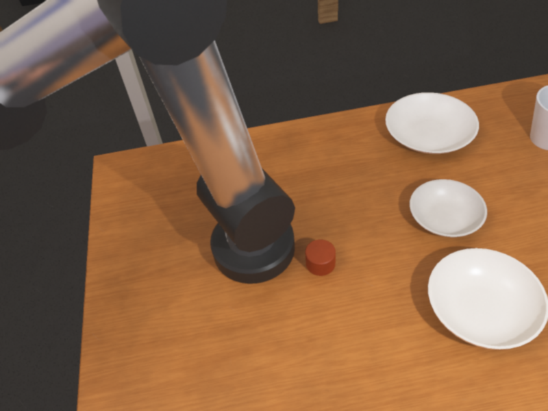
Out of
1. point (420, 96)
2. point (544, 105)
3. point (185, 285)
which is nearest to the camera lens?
point (185, 285)

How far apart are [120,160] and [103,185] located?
0.06 meters

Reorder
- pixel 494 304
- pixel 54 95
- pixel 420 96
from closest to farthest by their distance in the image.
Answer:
pixel 494 304, pixel 420 96, pixel 54 95

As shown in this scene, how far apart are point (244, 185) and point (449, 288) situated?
320mm

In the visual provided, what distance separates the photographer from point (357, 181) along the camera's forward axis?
874mm

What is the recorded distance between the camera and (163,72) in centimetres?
48.6

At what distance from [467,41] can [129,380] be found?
2383mm

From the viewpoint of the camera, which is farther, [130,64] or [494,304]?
[130,64]

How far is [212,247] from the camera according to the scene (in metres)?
0.77

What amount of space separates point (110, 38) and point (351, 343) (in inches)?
18.47

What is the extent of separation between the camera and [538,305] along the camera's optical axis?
0.68 m

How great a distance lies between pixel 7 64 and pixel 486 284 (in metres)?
0.64

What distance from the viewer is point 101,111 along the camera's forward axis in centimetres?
240.6

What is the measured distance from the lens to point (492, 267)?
28.67 inches

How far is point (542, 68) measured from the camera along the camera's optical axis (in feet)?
7.72

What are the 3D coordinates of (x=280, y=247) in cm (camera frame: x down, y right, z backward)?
(6.0, 0.9, -75.7)

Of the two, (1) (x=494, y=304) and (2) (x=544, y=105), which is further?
(2) (x=544, y=105)

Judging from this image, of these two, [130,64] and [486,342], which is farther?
[130,64]

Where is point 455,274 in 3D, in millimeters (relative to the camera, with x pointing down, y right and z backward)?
(96, 252, -731)

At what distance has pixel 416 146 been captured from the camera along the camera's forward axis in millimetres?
905

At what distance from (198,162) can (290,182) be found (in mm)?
303

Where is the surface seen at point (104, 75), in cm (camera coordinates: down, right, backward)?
(-63.8, -83.3, -258.9)

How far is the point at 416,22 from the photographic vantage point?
8.757 feet
